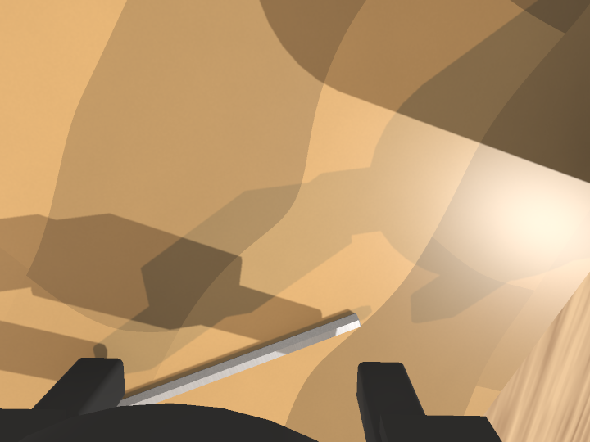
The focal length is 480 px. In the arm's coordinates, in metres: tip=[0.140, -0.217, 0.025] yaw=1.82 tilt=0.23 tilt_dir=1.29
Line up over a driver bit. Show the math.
Driver bit: pixel (243, 362)
Where the gripper would land: (238, 359)
Offset right in the picture ≈ 0.002 m
Offset up in the picture ≈ 0.000 m
Picture right, in the arm's axes = (cos(yaw), sin(yaw)) = (cos(1.82), sin(1.82)) = (-0.247, 0.969)
Picture up, in the arm's axes = (-sin(yaw), cos(yaw)) = (-0.969, -0.247)
Move = offset right × picture right + offset up × picture up = 0.002 × (-0.247, 0.969) + 0.000 × (-0.969, -0.247) = (0.000, 0.002) m
Target = tip + move = (0.140, -0.217) + (0.000, 0.002) = (0.140, -0.215) m
Length of the move = √(0.000² + 0.002²) = 0.002 m
Lined up to begin with (within 0.02 m)? 0.002 < 0.02, so yes
